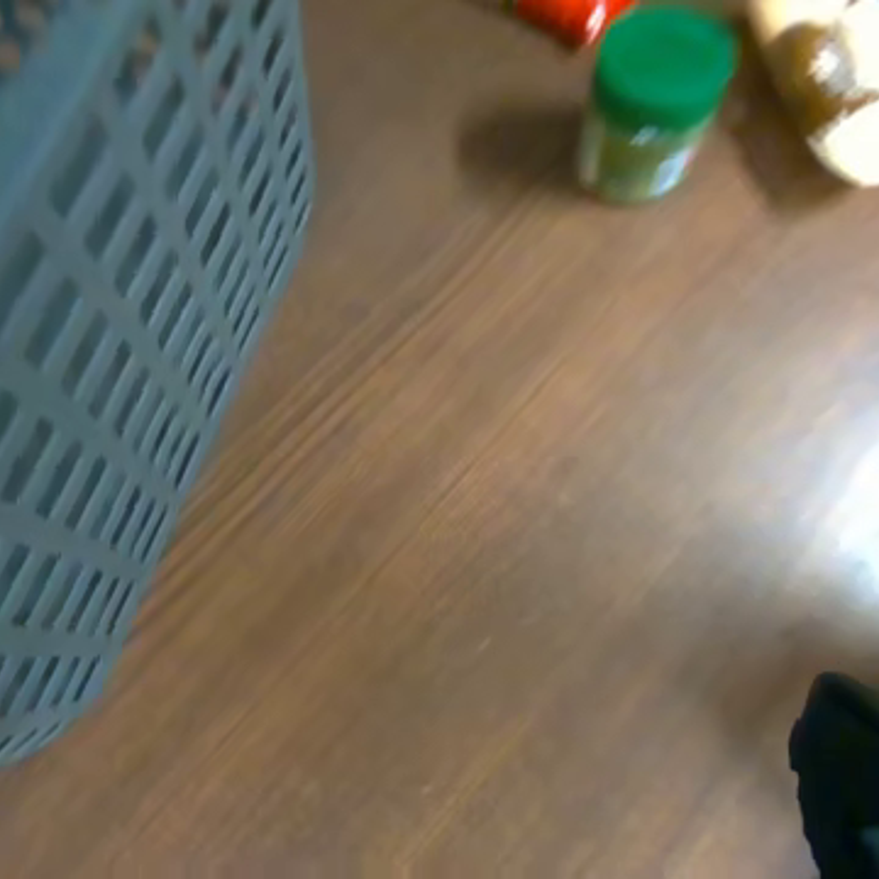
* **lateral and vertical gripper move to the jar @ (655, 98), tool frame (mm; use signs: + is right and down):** 119, -53
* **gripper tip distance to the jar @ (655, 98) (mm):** 372
